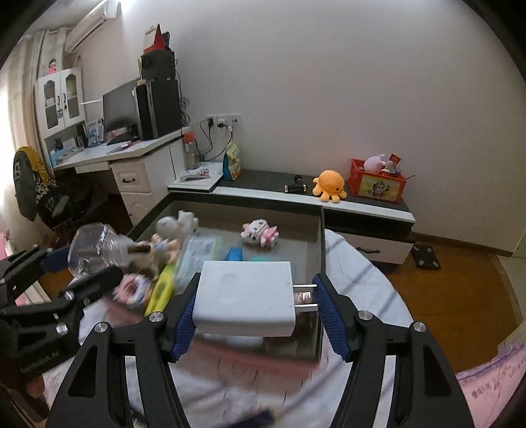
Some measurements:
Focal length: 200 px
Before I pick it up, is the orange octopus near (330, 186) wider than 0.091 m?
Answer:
Yep.
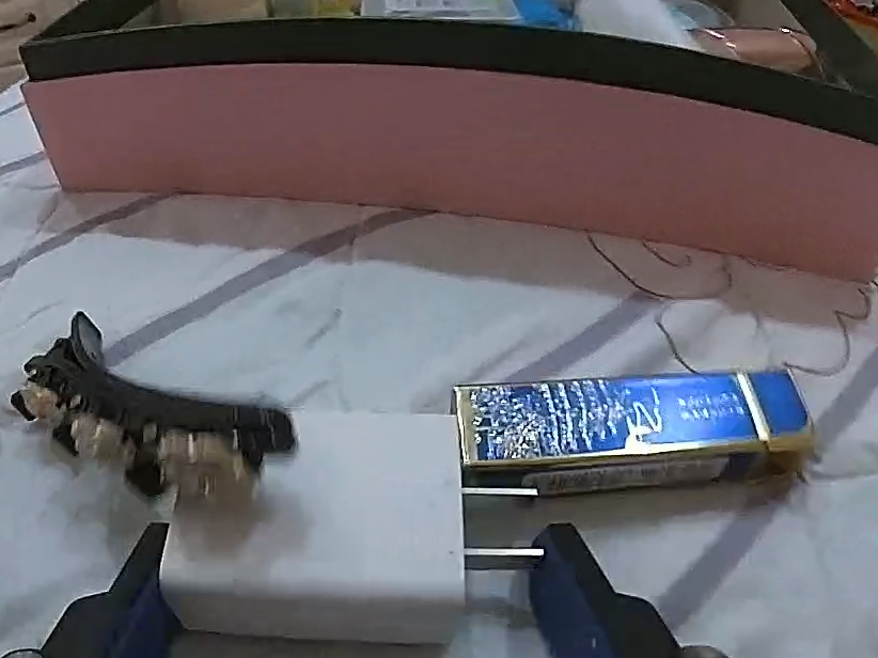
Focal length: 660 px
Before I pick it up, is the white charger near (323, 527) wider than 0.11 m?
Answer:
Nope.
